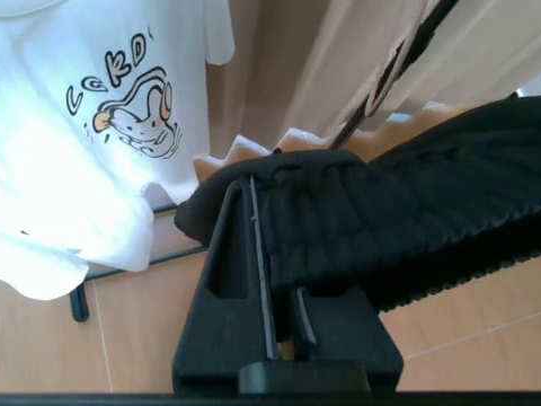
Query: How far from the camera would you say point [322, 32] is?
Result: 76.3 centimetres
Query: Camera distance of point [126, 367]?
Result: 104.2 centimetres
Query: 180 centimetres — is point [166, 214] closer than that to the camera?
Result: yes
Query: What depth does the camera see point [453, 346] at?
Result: 121.9 centimetres
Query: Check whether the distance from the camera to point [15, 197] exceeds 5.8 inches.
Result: yes
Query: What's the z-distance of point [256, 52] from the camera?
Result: 89.6 centimetres
